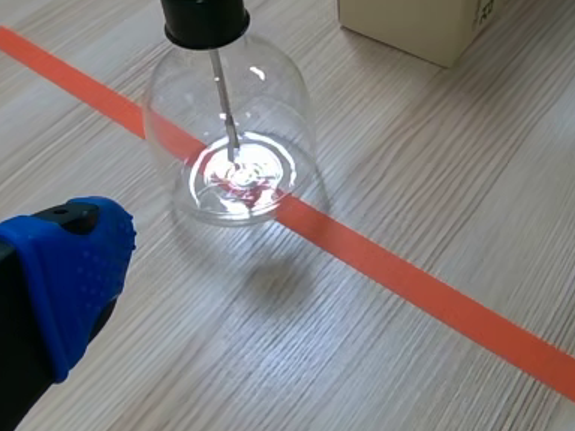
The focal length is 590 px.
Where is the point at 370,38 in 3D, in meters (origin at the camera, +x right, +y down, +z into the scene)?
(0.062, -0.133, 0.434)

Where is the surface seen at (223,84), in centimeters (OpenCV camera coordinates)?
(-3.0, -6.3, 28.5)

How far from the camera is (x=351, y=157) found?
370 mm

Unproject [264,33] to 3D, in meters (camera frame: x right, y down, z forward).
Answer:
(-0.017, -0.140, 0.450)

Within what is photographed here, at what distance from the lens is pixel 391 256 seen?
0.326 metres

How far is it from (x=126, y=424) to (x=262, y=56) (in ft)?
0.630

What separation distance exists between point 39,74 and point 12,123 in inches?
2.00

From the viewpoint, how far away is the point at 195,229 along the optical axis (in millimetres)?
351

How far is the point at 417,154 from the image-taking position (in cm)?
36.6

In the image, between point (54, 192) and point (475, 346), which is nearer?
point (475, 346)

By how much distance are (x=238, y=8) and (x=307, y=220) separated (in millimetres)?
131

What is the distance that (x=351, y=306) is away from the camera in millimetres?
311

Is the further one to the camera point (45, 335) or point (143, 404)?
point (143, 404)

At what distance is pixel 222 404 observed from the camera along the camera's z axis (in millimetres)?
290

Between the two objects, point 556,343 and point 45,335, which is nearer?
point 45,335

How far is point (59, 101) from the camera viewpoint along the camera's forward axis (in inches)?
16.90

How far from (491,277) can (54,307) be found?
0.264m

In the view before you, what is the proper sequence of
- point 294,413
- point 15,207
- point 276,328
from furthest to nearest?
point 15,207 > point 276,328 > point 294,413

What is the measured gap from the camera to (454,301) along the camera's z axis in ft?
1.002

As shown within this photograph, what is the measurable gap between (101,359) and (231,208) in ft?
0.345

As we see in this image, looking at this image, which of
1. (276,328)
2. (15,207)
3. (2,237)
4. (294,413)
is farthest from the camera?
(15,207)

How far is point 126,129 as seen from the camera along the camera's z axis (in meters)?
0.406

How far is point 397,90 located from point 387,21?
5.4 centimetres
